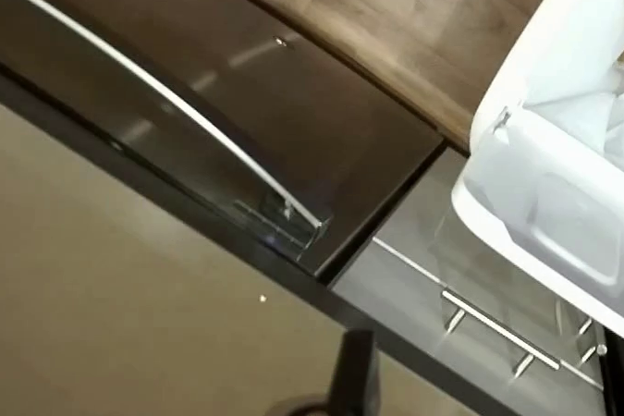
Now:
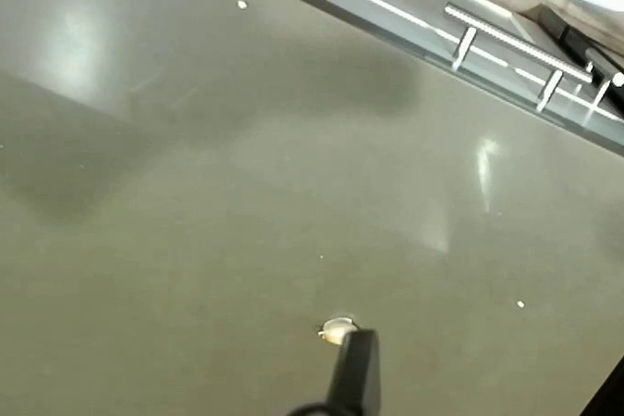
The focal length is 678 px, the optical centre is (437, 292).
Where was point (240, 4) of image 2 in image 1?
[263, 296]
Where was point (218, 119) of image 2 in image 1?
[232, 368]
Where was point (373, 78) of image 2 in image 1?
hidden
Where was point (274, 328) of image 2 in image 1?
out of view
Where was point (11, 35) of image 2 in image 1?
[95, 284]
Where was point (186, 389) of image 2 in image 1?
out of view
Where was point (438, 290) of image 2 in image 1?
out of view
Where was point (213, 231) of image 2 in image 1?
out of view
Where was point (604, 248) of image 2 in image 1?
out of view
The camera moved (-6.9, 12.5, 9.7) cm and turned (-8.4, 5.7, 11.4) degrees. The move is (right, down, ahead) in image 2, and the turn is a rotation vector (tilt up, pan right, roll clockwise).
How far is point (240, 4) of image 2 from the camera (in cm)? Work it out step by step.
In image 1: (263, 296)
Lens distortion: small
Corrected for the turn = (263, 296) rotated by (8.4, -5.7, -11.4) degrees = (182, 238)
Parallax in y = 238 - 4 = 234 px
Pixels from centre = 238 - 292 = -54 px
Depth = (focal length * move down - pixels from centre * move ahead) / parallax = (678 * 12.5 - (-54) * 9.7) / 234 = (8475 - (-523.8)) / 234 = 8998.8 / 234 = 38.5 cm
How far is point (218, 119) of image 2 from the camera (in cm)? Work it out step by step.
In image 1: (232, 368)
Lens distortion: small
Corrected for the turn = (232, 368) rotated by (8.4, -5.7, -11.4) degrees = (169, 317)
Parallax in y = 317 - 119 = 198 px
Pixels from centre = 317 - 292 = 25 px
Depth = (focal length * move down - pixels from centre * move ahead) / parallax = (678 * 12.5 - 25 * 9.7) / 198 = (8475 - 242.5) / 198 = 8232.5 / 198 = 41.6 cm
